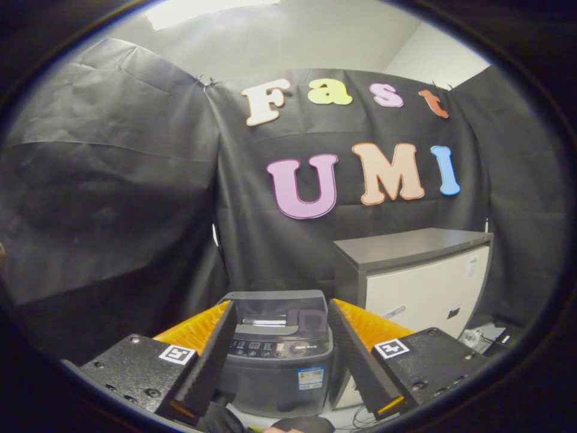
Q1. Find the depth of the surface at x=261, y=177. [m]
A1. 0.515 m

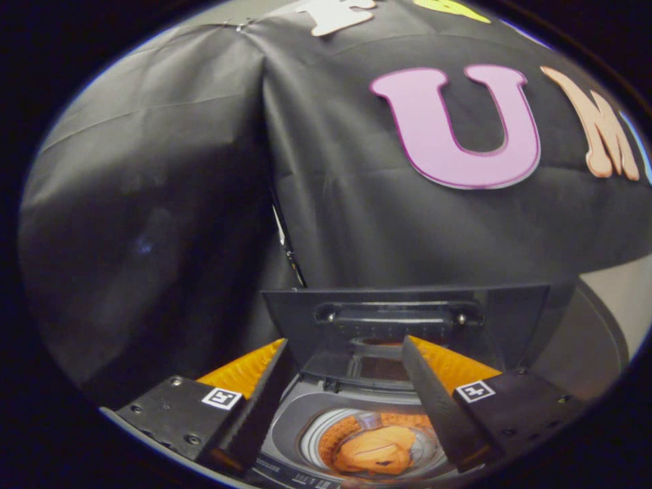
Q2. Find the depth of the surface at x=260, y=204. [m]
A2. 0.405 m

